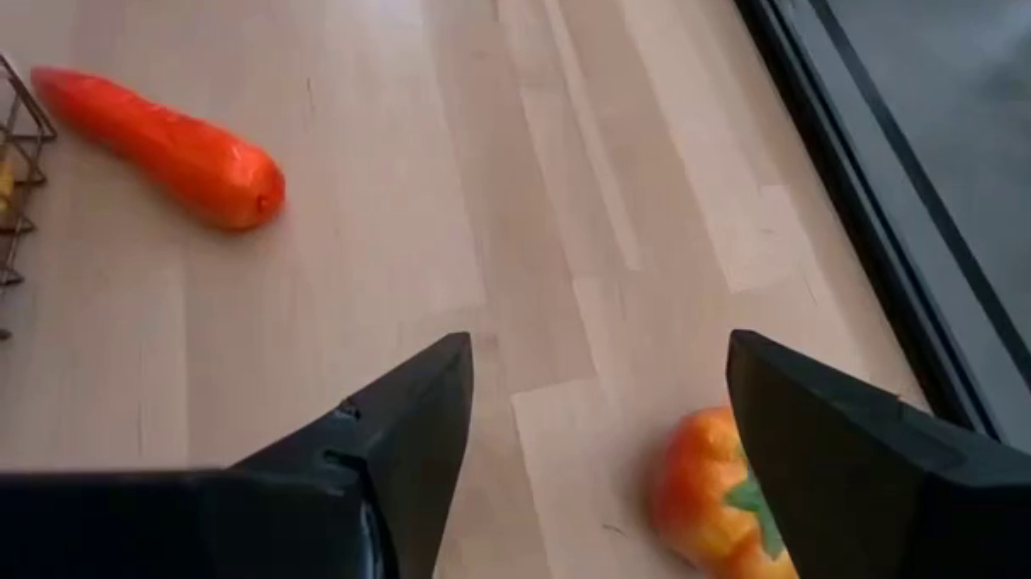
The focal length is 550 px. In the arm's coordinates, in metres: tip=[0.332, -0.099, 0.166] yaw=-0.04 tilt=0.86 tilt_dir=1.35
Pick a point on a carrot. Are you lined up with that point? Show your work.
Carrot: pixel (162, 138)
Spot straight below the gripper: (490, 476)
Error right in the image ≈ -0.169 m
Error up in the image ≈ 0.142 m
Image right, in the arm's axes = (cos(yaw), sin(yaw)) = (cos(-0.04), sin(-0.04)) = (0.999, -0.040)
Image up, in the arm's axes = (-sin(yaw), cos(yaw)) = (0.040, 0.999)
Move = error right · image right + error up · image up = -0.169 · (0.999, -0.040) + 0.142 · (0.040, 0.999) = (-0.163, 0.149) m
Goal = tip + move = (0.332, -0.099) + (-0.163, 0.149) = (0.169, 0.050) m
Length of the move = √((-0.163)² + 0.149²) = 0.221 m
Lined up (within 0.02 m)? 0.221 ≥ 0.02, so no
